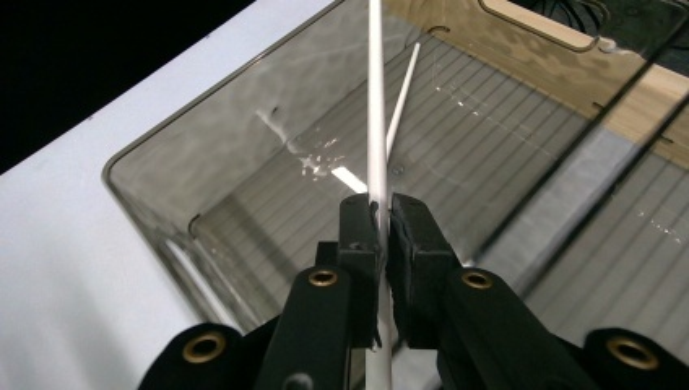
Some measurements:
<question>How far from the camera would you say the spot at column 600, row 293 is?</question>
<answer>Approximately 18.4 centimeters.</answer>
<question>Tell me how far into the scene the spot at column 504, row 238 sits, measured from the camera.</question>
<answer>Approximately 20.5 centimeters.</answer>
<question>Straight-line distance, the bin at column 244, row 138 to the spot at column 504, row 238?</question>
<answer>Approximately 16.9 centimeters.</answer>
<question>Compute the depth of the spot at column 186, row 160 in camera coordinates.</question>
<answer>Approximately 20.3 centimeters.</answer>
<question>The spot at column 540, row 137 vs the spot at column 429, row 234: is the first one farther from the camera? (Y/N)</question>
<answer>Y.</answer>
